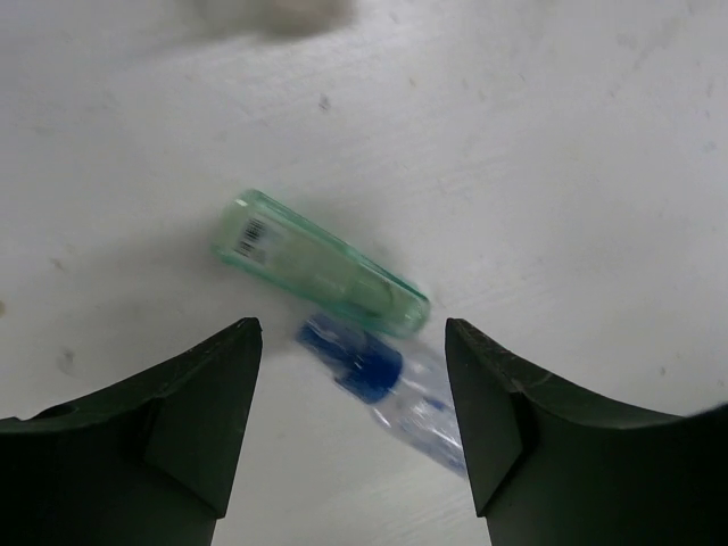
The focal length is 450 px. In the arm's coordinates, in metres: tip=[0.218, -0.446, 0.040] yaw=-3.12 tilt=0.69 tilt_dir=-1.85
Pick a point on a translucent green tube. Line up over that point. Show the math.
Translucent green tube: at (262, 238)
Spot straight below the gripper: (338, 310)
Offset right in the picture ≈ -0.026 m
Offset up in the picture ≈ 0.028 m
Picture right, in the arm's axes = (cos(yaw), sin(yaw)) = (cos(-3.12), sin(-3.12)) = (-1.000, -0.022)
Picture up, in the arm's axes = (-sin(yaw), cos(yaw)) = (0.022, -1.000)
Move = offset right × picture right + offset up × picture up = -0.026 × (-1.000, -0.022) + 0.028 × (0.022, -1.000) = (0.027, -0.027) m
New position = tip + move = (0.218, -0.446) + (0.027, -0.027) = (0.245, -0.473) m
Distance to move = √(0.027² + (-0.027)²) = 0.038 m
Already lined up (within 0.02 m)? 0.038 ≥ 0.02, so no
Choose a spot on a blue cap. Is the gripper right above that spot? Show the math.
Blue cap: at (365, 364)
Spot straight below the gripper: (338, 310)
Offset right in the picture ≈ 0.006 m
Offset up in the picture ≈ -0.013 m
Picture right, in the arm's axes = (cos(yaw), sin(yaw)) = (cos(-3.12), sin(-3.12)) = (-1.000, -0.022)
Picture up, in the arm's axes = (-sin(yaw), cos(yaw)) = (0.022, -1.000)
Move = offset right × picture right + offset up × picture up = 0.006 × (-1.000, -0.022) + (-0.013) × (0.022, -1.000) = (-0.006, 0.013) m
New position = tip + move = (0.218, -0.446) + (-0.006, 0.013) = (0.212, -0.433) m
Distance to move = √((-0.006)² + 0.013²) = 0.014 m
Lined up (within 0.02 m)? 0.014 < 0.02, so yes
